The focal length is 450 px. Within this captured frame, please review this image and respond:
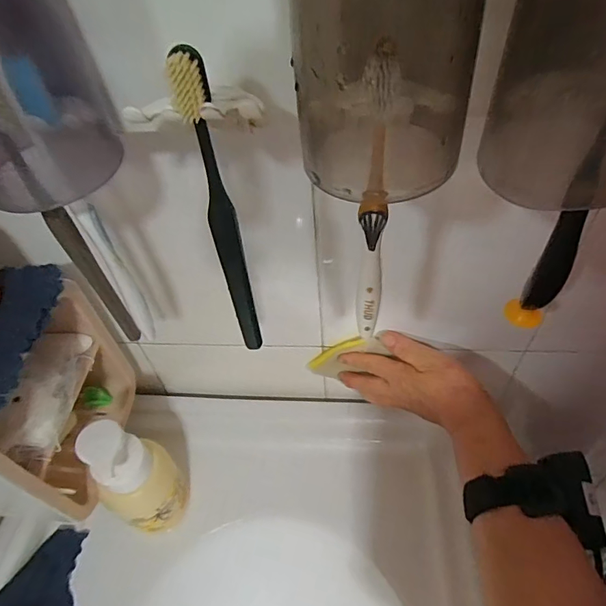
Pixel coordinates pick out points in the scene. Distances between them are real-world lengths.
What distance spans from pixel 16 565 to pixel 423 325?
1.433 feet

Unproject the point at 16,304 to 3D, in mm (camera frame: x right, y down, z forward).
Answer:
(-215, 1, 334)

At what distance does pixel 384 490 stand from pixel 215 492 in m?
0.181

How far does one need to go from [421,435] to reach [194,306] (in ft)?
0.929

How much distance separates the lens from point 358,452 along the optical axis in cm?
49.1

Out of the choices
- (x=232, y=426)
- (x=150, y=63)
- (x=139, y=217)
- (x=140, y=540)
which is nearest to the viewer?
(x=150, y=63)

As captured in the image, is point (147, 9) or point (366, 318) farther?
point (366, 318)

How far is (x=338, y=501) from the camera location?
1.524ft

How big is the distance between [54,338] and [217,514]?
24.2cm

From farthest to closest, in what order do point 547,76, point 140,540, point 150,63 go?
point 140,540 > point 150,63 > point 547,76

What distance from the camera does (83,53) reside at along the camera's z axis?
0.219 metres

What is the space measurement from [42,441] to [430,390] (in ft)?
1.051

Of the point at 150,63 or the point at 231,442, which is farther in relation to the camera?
the point at 231,442

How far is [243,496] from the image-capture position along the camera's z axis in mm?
476

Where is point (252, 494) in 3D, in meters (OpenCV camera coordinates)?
(-0.054, 0.207, 0.477)

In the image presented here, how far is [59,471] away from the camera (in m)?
0.427

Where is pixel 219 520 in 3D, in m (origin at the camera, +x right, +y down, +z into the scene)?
(-0.087, 0.228, 0.462)

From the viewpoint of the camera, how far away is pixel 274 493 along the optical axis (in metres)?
0.476

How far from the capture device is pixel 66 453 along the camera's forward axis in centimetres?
44.1

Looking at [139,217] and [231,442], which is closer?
[139,217]

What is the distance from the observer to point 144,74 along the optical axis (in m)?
0.225

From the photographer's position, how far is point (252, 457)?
500 mm

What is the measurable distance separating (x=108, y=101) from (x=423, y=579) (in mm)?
458
